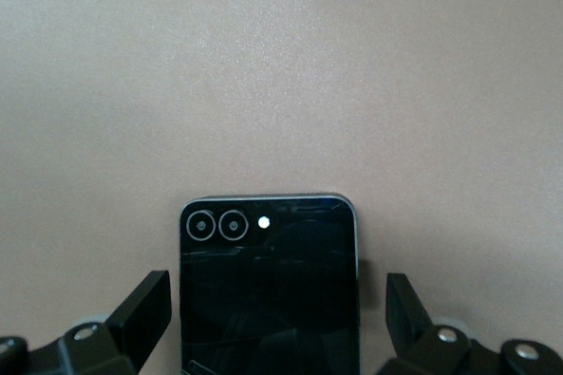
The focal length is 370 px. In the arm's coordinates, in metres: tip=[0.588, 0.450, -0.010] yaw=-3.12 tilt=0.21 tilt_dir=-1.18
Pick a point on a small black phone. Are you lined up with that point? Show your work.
Small black phone: pixel (269, 270)
Where the gripper would land: (282, 282)
Offset right in the image: about -0.003 m
Offset up in the image: about 0.009 m
Image right, in the arm's axes = (cos(yaw), sin(yaw)) = (cos(-3.12), sin(-3.12)) = (-1.000, -0.022)
Image up, in the arm's axes = (-sin(yaw), cos(yaw)) = (0.022, -1.000)
Move = offset right * image right + offset up * image up = -0.003 * (-1.000, -0.022) + 0.009 * (0.022, -1.000) = (0.003, -0.009) m
Target = tip + move = (0.588, 0.450) + (0.003, -0.009) = (0.591, 0.441) m
Distance to move = sqrt(0.003^2 + (-0.009)^2) = 0.009 m
Lined up (within 0.02 m)? 0.009 < 0.02, so yes
